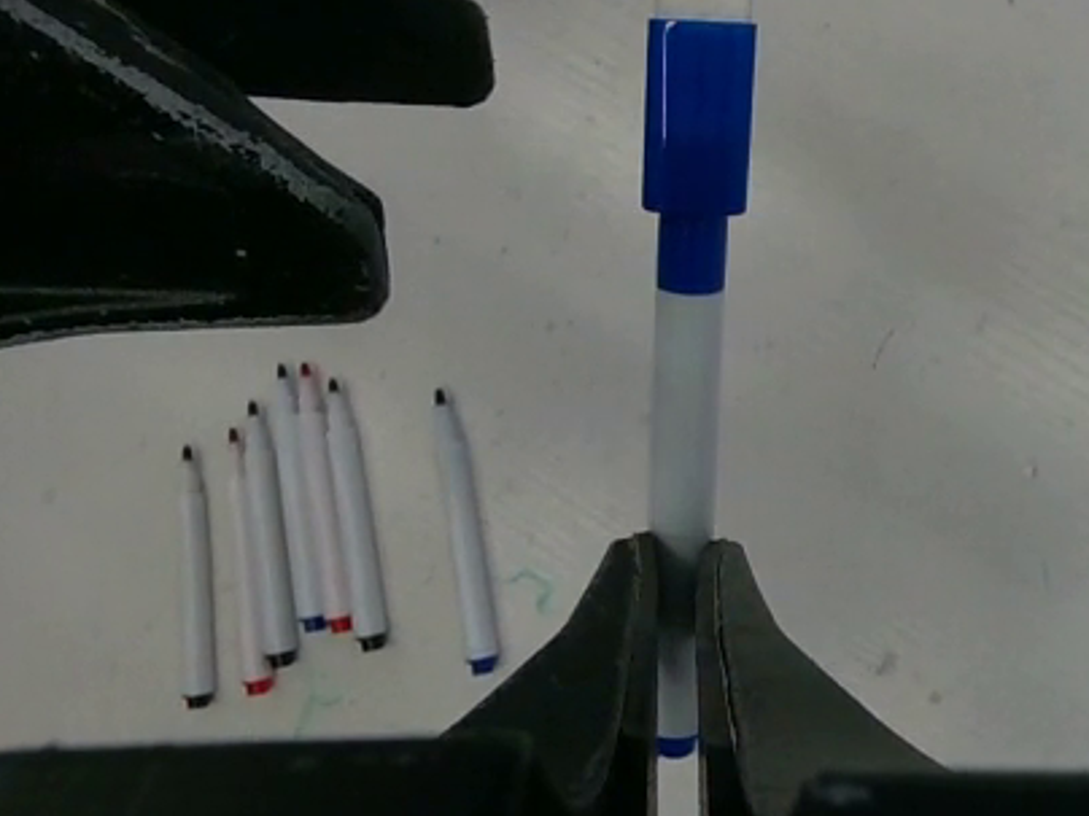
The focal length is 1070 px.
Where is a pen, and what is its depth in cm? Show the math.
Pixel: (454, 445)
Edge pixels: (443, 391), (487, 670)
Span in the image = sqrt((487 - 443)**2 + (670 - 391)**2) = 282 px
True span ~ 8.7 cm
Distance = focal length * true span / span in the image = 1070 * 8.7 / 282 = 33.0 cm
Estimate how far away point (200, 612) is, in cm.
35.7
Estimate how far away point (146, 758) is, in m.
0.034
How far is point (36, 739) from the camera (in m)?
0.381
